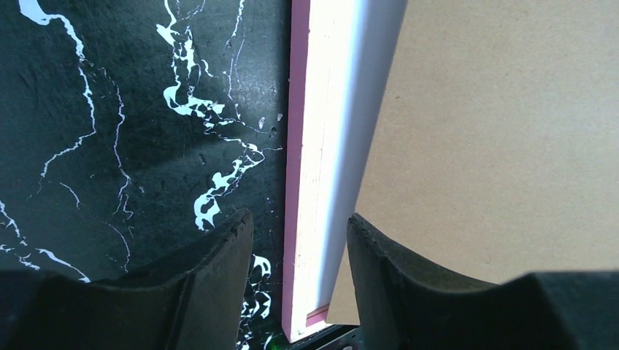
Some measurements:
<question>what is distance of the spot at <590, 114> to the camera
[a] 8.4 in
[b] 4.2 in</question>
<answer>a</answer>
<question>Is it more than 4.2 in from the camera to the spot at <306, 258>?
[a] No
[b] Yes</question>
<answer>b</answer>
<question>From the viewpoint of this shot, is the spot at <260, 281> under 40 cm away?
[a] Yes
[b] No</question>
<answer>a</answer>
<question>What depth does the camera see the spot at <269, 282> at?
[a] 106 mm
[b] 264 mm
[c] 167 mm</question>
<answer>b</answer>
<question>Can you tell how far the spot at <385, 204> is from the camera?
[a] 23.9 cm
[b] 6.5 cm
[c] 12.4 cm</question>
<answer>a</answer>
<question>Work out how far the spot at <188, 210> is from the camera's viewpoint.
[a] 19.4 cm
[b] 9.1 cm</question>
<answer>a</answer>
